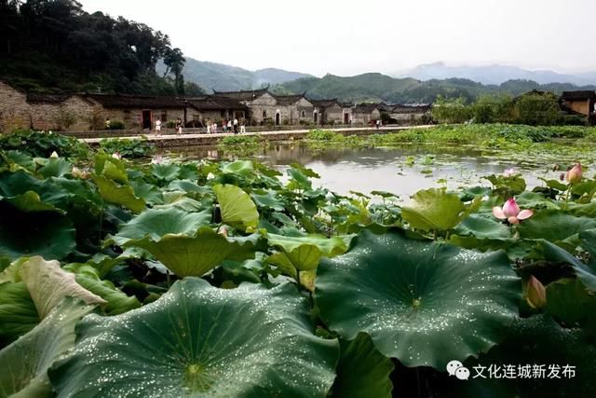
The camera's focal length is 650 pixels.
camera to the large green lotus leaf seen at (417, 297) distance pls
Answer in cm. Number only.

178.7

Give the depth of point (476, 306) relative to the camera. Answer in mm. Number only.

1772

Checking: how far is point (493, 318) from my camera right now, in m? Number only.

1.767

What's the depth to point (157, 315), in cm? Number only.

177.0

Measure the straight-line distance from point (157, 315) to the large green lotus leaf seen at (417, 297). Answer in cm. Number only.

71.3

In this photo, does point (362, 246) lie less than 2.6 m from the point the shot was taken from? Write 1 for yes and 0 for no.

1

